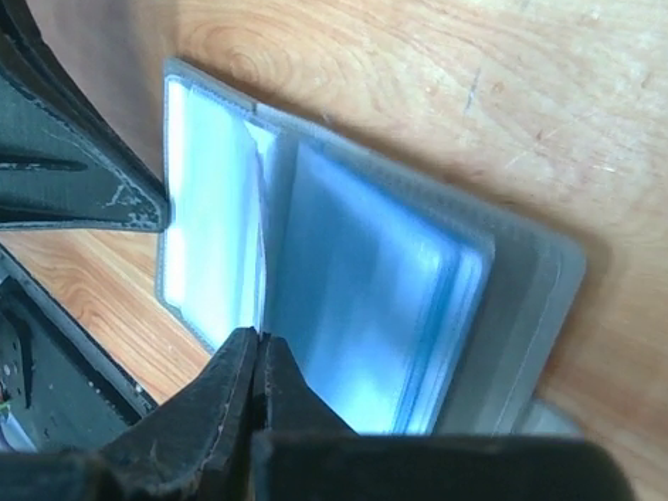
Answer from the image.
Of the two, pixel (355, 298) and pixel (163, 368), which one is farther back?
Answer: pixel (163, 368)
which of pixel (471, 178) and pixel (318, 264) does the camera see from farther away
Answer: pixel (318, 264)
Work out how far pixel (298, 125) is from the camera's viewpoint. A rough figure will do.
Answer: 18 centimetres
